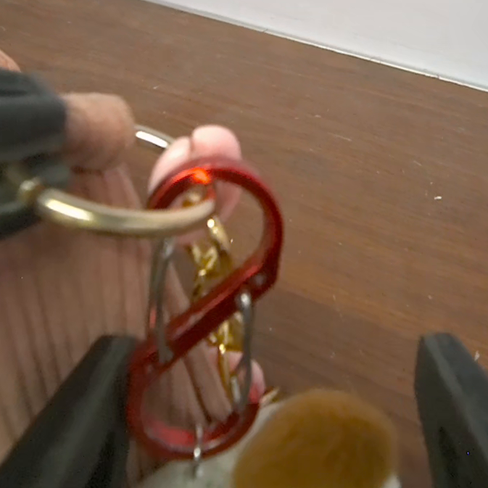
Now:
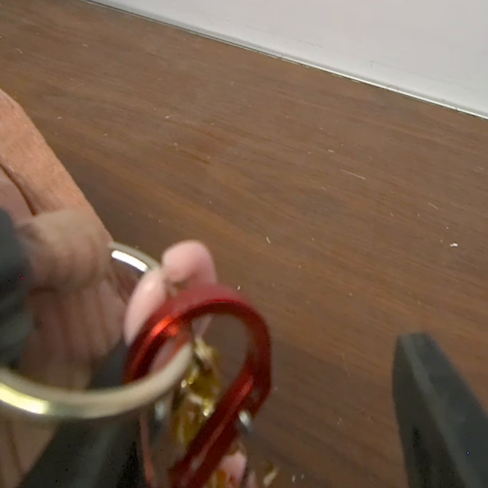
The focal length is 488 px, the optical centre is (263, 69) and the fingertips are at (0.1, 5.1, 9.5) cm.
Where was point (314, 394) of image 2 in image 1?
[308, 333]
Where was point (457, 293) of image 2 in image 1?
[441, 240]
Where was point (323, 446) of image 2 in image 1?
[316, 377]
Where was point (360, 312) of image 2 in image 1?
[350, 259]
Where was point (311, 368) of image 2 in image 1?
[304, 309]
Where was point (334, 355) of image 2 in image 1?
[326, 297]
